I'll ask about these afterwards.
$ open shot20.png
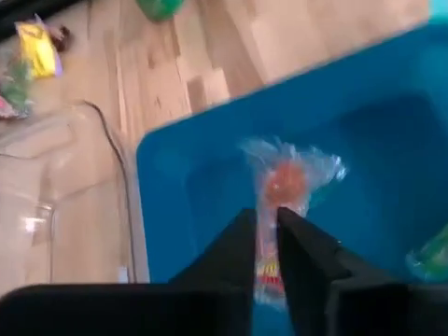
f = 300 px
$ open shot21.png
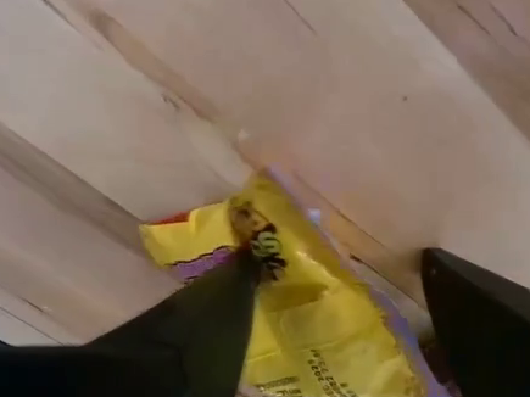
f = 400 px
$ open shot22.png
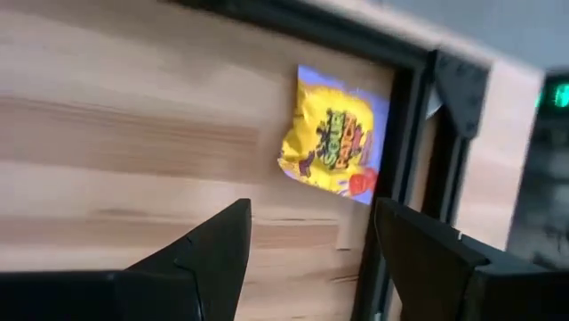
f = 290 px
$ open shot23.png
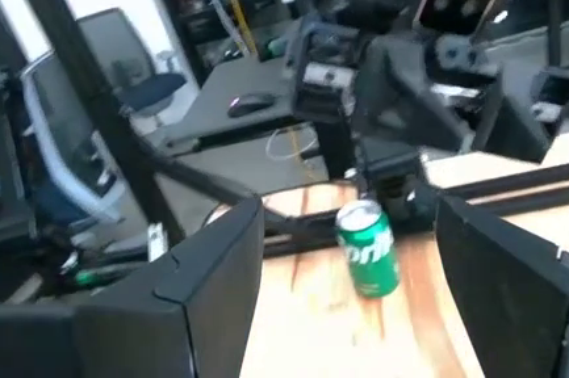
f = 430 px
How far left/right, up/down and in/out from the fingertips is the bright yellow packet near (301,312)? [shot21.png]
Left by 0.012m, down by 0.004m and back by 0.016m

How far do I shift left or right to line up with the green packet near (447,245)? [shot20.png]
Right by 0.131m

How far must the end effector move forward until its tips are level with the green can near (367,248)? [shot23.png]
0.344m

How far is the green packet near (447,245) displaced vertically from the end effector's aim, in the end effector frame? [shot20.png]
Down by 0.067m

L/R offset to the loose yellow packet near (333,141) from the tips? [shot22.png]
Right by 0.020m

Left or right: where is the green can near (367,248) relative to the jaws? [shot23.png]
Right

